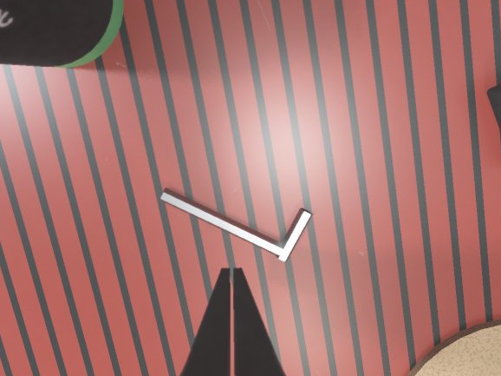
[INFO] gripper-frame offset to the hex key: Right 4 millimeters, up 12 millimeters and forward 24 millimeters
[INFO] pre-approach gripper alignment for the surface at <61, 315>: Left 71 millimeters and down 27 millimeters
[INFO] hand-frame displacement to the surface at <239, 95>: Right 3 millimeters, up 63 millimeters and forward 31 millimeters
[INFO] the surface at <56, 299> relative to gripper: Left 72 millimeters, down 20 millimeters and forward 28 millimeters
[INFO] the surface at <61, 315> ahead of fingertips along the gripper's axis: 28 millimeters
